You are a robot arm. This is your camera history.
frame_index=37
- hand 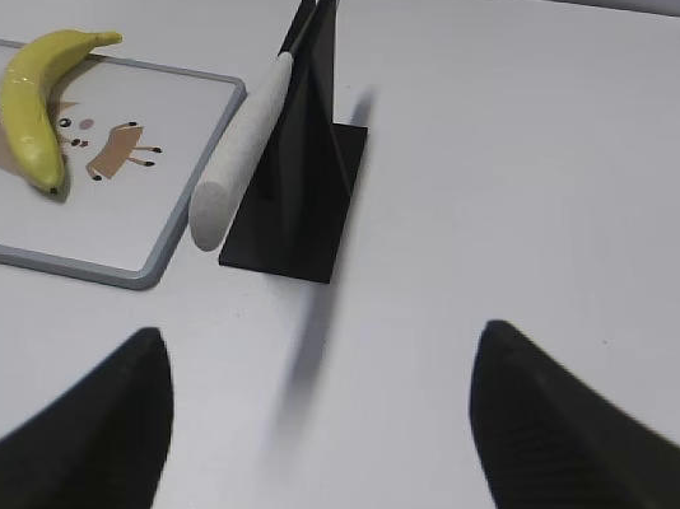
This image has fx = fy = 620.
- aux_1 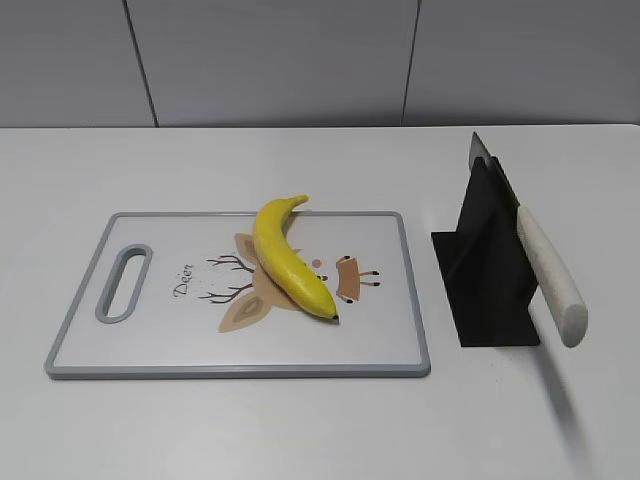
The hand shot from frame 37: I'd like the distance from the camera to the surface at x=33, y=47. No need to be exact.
500 mm
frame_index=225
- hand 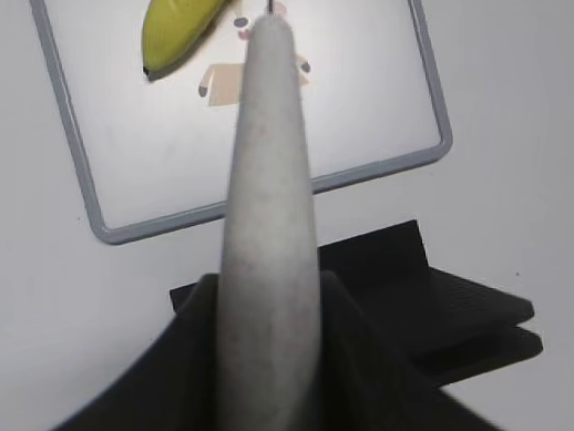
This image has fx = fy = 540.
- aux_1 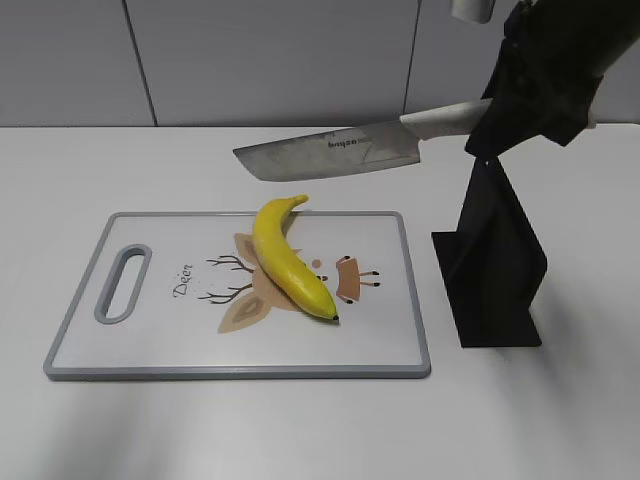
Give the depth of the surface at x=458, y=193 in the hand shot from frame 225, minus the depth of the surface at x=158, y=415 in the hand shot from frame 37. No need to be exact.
229 mm
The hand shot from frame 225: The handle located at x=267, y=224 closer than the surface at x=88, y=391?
yes
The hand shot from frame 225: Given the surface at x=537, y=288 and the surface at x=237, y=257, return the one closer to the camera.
the surface at x=237, y=257
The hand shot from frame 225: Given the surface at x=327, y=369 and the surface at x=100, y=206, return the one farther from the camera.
the surface at x=100, y=206
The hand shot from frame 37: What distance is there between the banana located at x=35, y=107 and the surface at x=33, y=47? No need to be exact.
73 mm
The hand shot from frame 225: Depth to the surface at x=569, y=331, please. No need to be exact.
352 mm
